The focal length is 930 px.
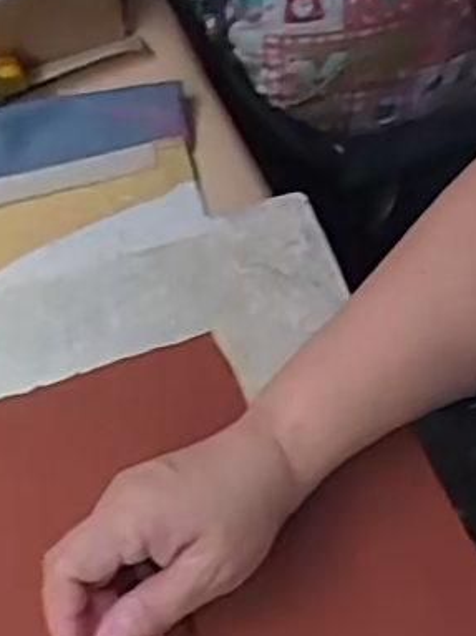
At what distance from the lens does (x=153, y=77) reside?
0.589m

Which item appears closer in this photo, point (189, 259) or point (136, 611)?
point (136, 611)

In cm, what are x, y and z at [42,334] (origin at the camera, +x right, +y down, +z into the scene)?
(-10.0, 0.8, 48.2)

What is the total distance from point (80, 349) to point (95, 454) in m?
0.061

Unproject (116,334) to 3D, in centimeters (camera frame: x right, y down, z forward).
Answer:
(-6.1, 0.8, 47.9)

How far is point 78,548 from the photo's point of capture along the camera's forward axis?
1.167 feet

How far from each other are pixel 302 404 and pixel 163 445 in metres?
0.081

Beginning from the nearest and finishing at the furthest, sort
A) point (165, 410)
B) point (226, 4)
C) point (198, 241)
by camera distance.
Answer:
point (165, 410) → point (198, 241) → point (226, 4)

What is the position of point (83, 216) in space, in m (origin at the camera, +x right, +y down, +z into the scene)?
(-0.086, -0.057, 0.522)

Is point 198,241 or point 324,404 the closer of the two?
point 324,404

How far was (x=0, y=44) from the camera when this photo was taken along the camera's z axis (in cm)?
57.0

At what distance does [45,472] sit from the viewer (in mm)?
433

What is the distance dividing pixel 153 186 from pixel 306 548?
8.99 inches

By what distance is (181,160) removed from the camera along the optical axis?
533 millimetres

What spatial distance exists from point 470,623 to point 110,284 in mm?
241

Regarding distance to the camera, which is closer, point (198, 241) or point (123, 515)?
point (123, 515)

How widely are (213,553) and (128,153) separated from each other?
255mm

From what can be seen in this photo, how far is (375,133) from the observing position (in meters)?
0.650

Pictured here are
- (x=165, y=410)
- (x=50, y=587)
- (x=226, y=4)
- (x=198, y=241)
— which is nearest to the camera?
(x=50, y=587)

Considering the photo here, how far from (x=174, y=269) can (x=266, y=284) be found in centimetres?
4.9

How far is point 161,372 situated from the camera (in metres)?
0.466

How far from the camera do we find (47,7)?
0.558 m

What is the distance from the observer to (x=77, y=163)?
530mm
